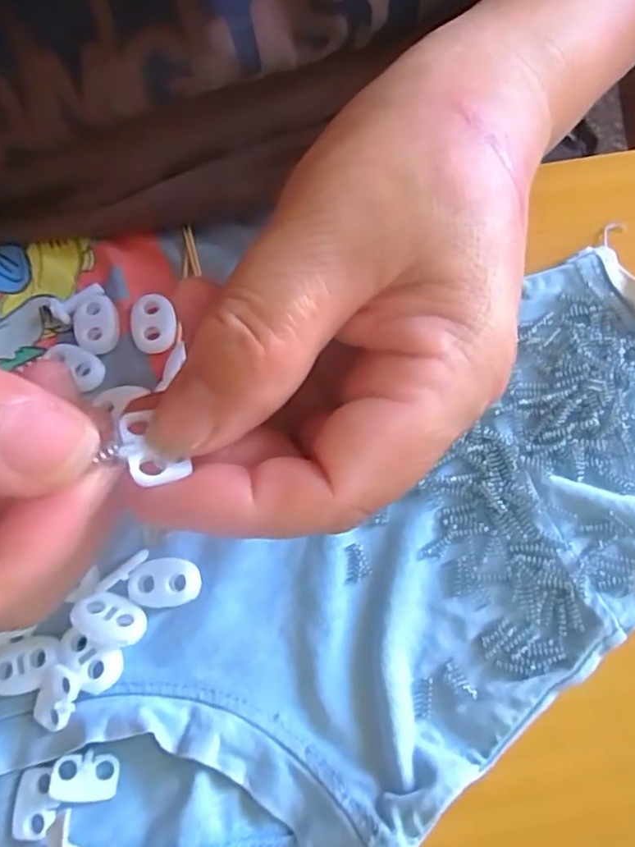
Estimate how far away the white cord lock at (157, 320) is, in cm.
21.7
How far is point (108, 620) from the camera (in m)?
0.182
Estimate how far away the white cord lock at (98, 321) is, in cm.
21.7
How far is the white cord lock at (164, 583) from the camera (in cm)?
19.2
